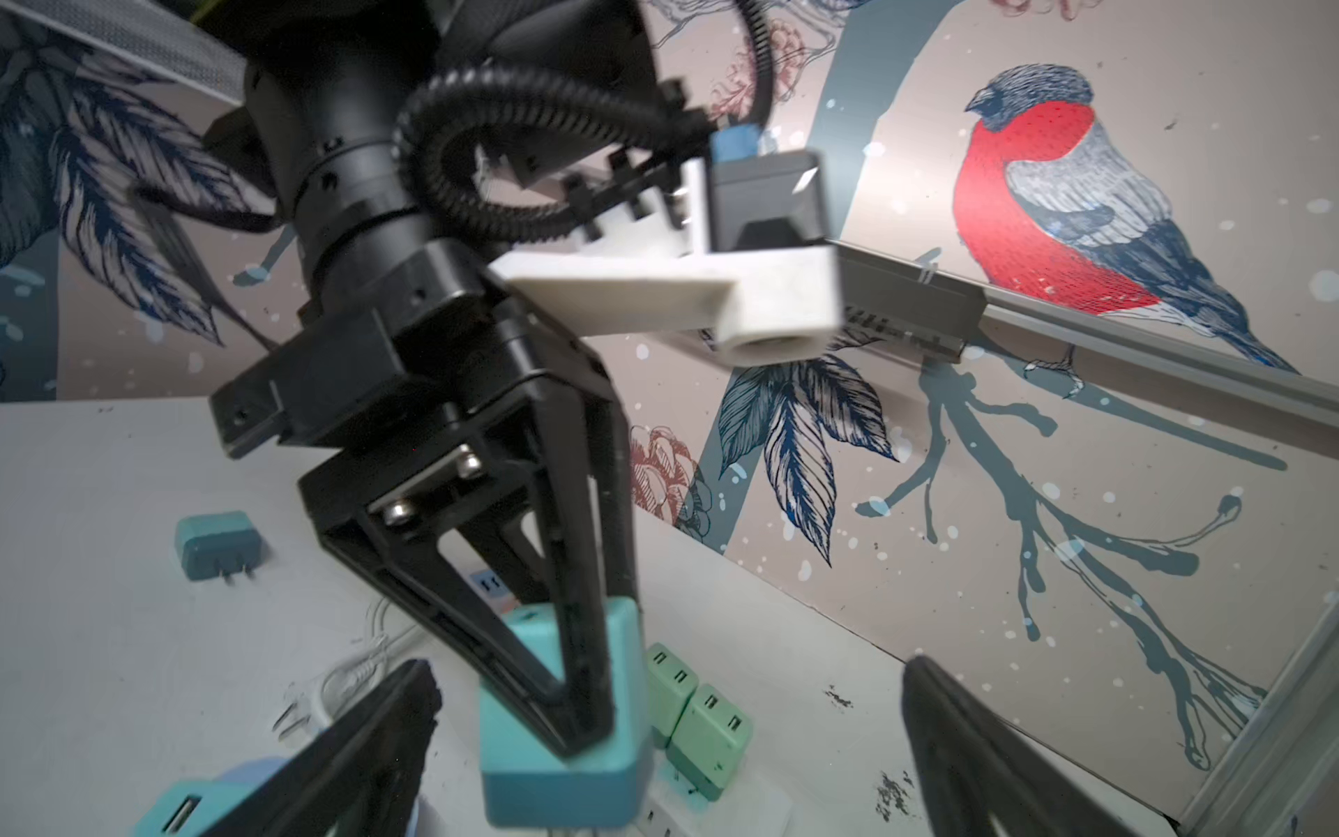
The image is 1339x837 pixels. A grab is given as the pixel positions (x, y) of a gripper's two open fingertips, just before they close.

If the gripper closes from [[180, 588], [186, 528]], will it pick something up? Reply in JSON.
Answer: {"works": true}

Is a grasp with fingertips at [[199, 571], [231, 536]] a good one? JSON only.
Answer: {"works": false, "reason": "too_narrow"}

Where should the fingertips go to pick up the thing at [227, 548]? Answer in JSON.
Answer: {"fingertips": [[143, 580], [287, 552]]}

